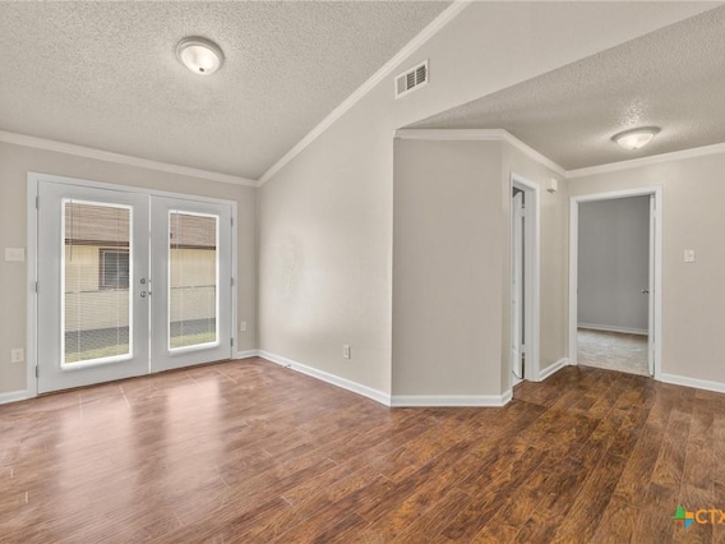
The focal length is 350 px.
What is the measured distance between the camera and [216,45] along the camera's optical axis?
2706 mm

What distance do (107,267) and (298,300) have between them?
6.72ft

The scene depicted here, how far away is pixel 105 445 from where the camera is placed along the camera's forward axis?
2574mm

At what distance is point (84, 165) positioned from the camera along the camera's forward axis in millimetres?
3811

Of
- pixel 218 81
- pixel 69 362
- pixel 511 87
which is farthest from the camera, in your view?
pixel 69 362

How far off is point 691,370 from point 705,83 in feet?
9.48

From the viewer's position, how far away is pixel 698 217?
3.57 meters

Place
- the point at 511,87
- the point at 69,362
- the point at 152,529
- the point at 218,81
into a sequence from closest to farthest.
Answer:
the point at 152,529, the point at 511,87, the point at 218,81, the point at 69,362

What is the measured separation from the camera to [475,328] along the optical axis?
3.20 m

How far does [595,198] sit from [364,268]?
10.3 ft

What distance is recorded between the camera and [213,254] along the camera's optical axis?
15.6ft

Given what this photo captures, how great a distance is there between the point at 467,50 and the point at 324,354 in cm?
317

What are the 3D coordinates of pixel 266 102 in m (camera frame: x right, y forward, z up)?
(-0.93, 3.48, 1.65)

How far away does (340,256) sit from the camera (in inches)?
150

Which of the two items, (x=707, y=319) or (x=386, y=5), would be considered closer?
(x=386, y=5)

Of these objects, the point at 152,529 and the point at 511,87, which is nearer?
the point at 152,529

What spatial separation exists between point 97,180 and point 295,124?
2.19 metres

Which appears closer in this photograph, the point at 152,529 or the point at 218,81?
the point at 152,529

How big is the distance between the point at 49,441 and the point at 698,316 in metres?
5.90

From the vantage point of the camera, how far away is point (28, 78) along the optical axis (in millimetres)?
2822

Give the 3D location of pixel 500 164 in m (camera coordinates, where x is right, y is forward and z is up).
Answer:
(1.25, 3.14, 0.97)

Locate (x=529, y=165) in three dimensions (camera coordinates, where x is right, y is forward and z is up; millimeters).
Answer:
(1750, 3661, 1117)

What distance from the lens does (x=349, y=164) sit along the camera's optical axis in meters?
3.68
